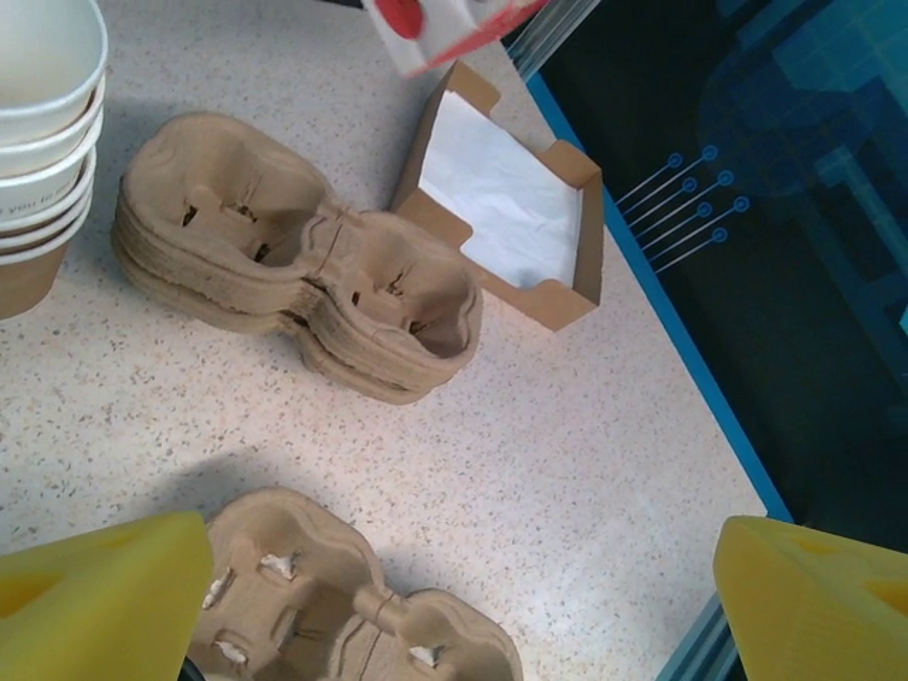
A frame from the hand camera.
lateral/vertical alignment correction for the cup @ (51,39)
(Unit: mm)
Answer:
139 left and 79 up
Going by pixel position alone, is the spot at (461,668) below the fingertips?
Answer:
yes
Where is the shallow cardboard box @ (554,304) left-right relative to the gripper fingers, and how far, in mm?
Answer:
85 right
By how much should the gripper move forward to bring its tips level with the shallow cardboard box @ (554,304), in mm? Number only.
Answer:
411
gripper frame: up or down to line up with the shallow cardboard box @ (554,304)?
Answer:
down
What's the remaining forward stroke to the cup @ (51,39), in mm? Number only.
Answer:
140
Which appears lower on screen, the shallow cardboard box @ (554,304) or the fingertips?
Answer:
the fingertips
